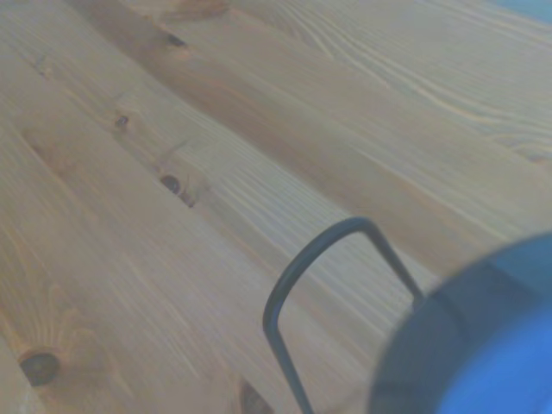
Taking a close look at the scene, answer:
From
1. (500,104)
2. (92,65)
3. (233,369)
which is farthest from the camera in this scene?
(92,65)

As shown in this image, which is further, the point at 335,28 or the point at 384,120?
the point at 335,28

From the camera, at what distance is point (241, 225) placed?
0.325m

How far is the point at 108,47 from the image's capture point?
451 millimetres

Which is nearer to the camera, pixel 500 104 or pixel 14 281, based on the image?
pixel 500 104

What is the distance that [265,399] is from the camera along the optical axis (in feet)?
0.891

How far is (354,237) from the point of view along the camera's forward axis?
299 millimetres

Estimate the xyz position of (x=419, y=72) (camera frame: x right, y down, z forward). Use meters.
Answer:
(0.092, -0.088, 0.341)

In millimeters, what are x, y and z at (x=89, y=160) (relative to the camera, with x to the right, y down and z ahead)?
(-136, -36, 392)

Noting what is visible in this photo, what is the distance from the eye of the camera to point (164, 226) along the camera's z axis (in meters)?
0.343

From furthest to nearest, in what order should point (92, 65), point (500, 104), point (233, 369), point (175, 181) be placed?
1. point (92, 65)
2. point (175, 181)
3. point (500, 104)
4. point (233, 369)

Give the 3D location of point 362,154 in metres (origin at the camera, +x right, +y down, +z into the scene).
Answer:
(0.054, -0.034, 0.324)

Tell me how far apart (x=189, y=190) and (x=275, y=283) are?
0.308ft

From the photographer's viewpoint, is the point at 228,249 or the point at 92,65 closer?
the point at 228,249

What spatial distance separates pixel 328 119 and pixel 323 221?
7.4 centimetres

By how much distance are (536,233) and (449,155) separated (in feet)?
0.211

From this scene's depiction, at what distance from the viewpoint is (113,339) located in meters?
0.315

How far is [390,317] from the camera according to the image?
0.893ft

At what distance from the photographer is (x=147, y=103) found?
0.403m

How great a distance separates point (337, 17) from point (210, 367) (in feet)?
0.849

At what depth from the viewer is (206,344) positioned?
29.5cm

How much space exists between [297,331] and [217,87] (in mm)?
194

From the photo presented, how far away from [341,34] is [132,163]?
174mm
